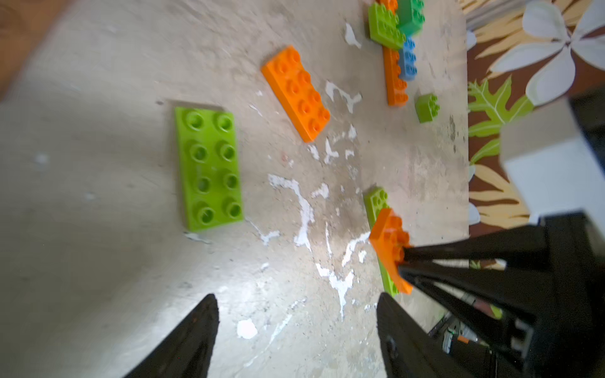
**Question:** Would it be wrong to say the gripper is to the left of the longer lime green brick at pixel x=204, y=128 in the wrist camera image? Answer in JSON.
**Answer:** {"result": "yes"}

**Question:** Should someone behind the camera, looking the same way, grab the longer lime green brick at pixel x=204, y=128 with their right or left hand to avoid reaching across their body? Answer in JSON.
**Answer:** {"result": "left"}

